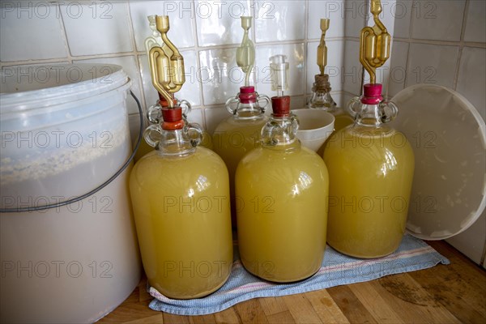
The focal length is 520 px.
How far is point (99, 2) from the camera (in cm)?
94.3
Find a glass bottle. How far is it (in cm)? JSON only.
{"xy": [181, 211], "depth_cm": 81.4}
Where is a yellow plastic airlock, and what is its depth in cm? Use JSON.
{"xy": [166, 64], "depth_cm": 78.3}
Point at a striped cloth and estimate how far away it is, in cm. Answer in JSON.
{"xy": [321, 279], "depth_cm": 90.1}
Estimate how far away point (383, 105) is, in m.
0.865
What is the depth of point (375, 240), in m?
0.922
